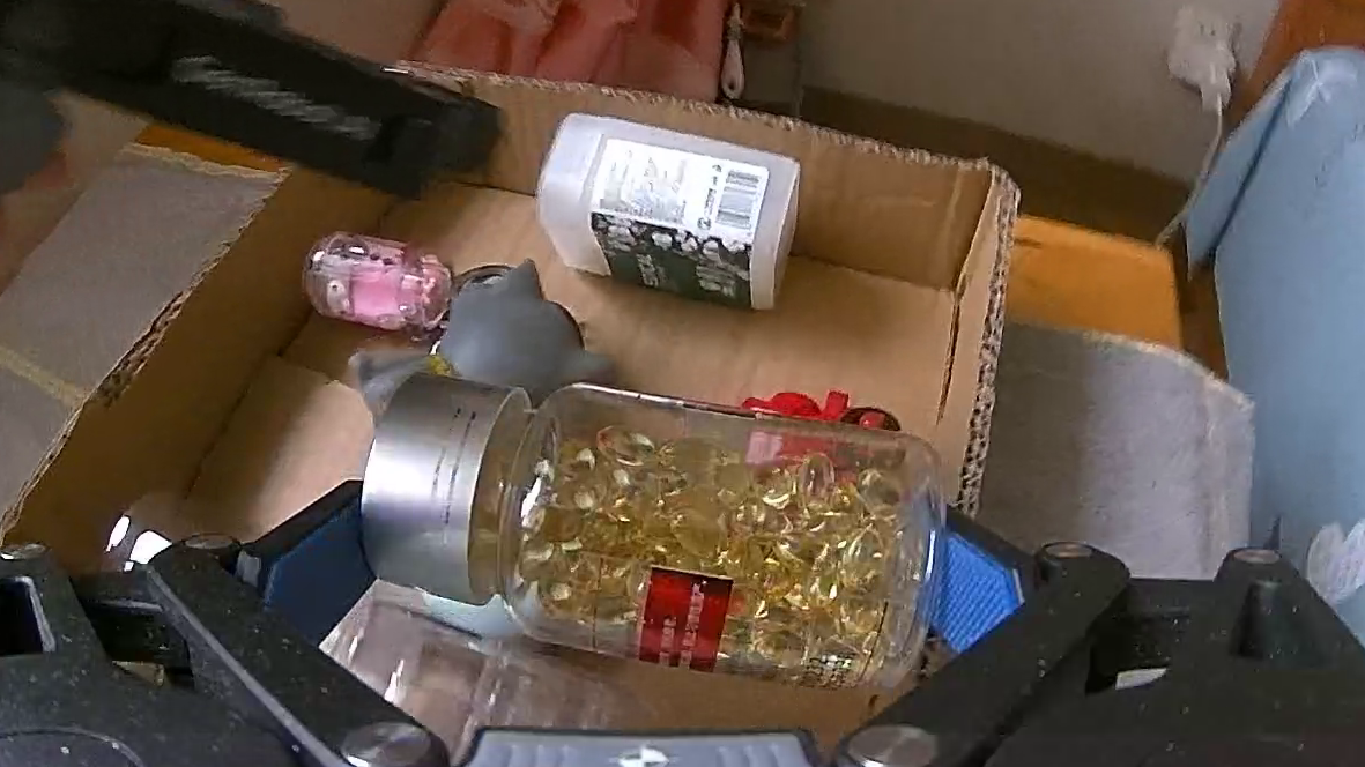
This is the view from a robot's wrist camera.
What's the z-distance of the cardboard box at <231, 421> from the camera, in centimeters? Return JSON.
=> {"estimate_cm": 29.3}
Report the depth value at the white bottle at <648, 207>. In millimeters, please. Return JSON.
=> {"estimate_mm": 281}
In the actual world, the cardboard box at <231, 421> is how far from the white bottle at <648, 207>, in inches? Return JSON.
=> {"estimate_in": 6.8}
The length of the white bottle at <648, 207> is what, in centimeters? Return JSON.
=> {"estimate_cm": 8.7}
